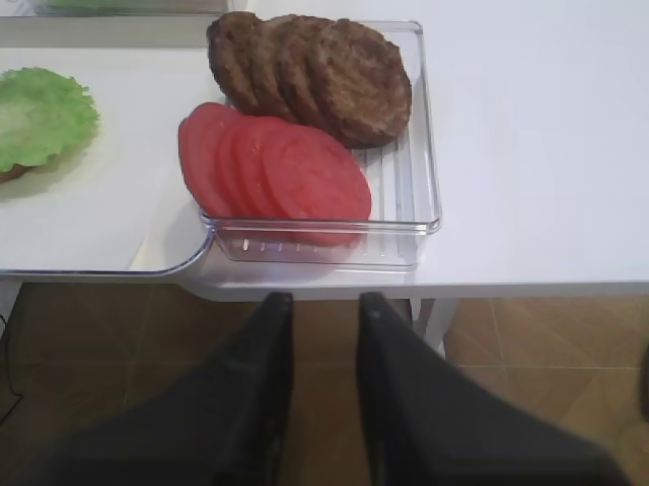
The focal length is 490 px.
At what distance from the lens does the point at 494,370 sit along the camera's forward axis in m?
1.039

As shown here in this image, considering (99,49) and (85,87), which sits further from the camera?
(99,49)

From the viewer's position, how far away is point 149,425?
61 millimetres

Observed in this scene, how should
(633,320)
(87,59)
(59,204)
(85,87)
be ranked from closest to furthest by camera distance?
1. (59,204)
2. (85,87)
3. (87,59)
4. (633,320)

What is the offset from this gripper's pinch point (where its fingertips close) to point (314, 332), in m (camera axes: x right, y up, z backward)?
(-0.028, -0.216, -1.014)

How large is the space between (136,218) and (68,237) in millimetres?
42

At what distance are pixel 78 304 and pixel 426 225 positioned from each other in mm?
1112

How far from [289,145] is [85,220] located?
143mm

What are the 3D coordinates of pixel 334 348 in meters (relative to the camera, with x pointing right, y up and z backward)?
(0.015, -0.273, -1.113)

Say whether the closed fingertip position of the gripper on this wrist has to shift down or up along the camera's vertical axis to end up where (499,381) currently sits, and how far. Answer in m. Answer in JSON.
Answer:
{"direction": "down", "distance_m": 0.291}

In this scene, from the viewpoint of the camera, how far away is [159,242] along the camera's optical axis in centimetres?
31.2

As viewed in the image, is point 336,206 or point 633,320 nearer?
point 336,206

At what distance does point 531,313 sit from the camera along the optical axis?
3.662ft

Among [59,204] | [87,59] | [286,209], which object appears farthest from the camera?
[87,59]

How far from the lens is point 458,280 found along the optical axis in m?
0.298

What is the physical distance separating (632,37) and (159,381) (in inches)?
39.58

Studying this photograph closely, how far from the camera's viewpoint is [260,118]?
0.305 metres

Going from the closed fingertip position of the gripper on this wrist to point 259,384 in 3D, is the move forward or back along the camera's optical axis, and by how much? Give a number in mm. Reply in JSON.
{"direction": "back", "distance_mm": 47}

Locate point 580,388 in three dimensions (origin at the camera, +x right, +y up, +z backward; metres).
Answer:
(0.515, -0.327, -1.015)

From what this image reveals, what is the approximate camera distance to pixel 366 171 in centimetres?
34.8

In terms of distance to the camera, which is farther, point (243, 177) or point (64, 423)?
point (64, 423)

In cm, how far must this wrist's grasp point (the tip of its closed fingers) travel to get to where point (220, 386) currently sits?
5.0

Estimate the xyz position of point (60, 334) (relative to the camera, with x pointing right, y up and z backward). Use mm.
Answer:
(-601, -242, -1125)

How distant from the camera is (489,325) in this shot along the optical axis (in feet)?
3.602

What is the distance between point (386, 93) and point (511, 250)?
13.8 cm

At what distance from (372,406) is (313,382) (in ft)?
3.354

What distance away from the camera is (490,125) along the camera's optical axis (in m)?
0.377
